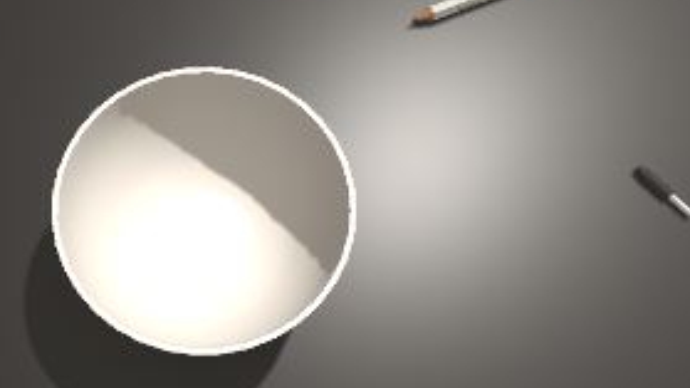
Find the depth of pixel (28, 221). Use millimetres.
409 mm.
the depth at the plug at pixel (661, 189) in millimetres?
495 mm.
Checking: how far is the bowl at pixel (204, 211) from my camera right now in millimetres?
431 mm.
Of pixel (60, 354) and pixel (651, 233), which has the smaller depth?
Pixel (60, 354).
